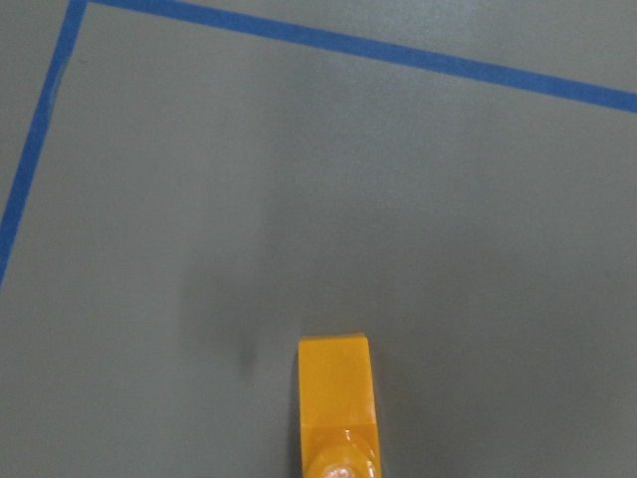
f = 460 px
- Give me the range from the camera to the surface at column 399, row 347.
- 22.1 centimeters.
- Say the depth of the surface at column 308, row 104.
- 23.4 centimeters.
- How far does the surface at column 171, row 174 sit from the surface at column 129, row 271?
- 5.2 centimeters.
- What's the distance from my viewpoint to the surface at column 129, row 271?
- 22.8 centimeters.
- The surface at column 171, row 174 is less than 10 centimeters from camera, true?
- No.
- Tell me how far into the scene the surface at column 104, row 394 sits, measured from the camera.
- 22.2 centimeters.
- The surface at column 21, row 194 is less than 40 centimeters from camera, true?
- Yes.
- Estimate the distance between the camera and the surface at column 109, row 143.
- 23.5 centimeters.
